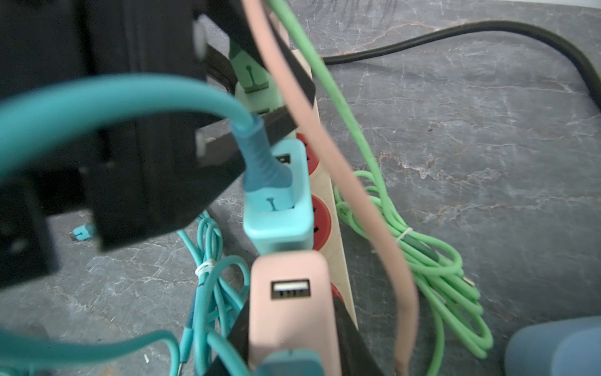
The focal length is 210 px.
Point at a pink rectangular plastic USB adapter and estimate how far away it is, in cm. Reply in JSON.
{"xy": [291, 321], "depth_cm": 6.5}
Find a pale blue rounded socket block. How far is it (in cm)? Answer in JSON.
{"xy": [280, 230], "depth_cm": 7.1}
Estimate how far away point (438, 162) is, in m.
0.159
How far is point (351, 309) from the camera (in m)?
0.106
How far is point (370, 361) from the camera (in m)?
0.060
